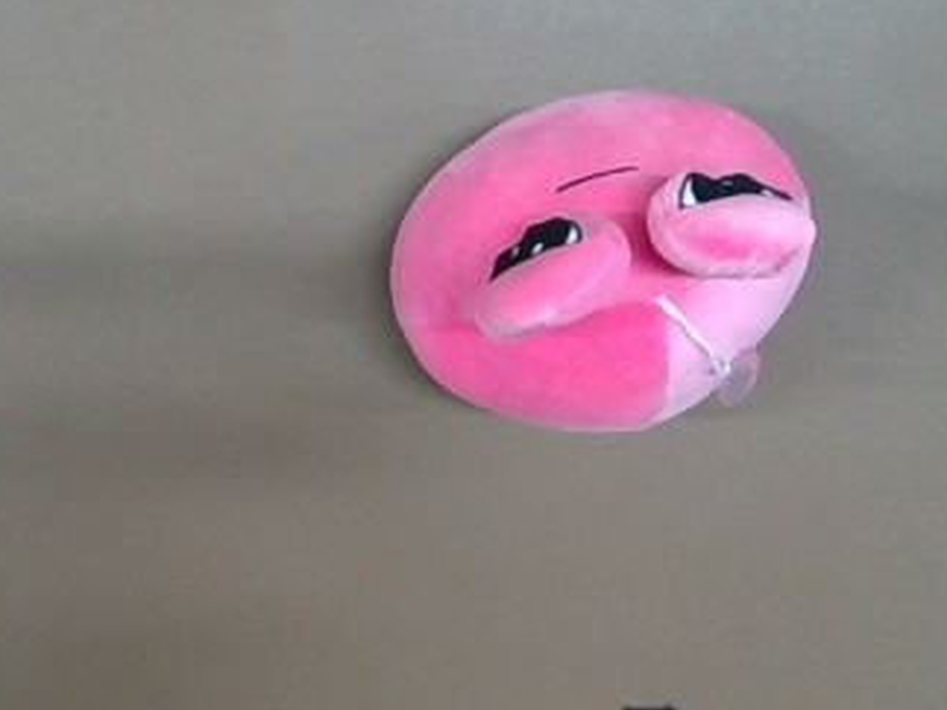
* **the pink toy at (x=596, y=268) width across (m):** 0.175
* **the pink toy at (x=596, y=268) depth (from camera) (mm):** 407
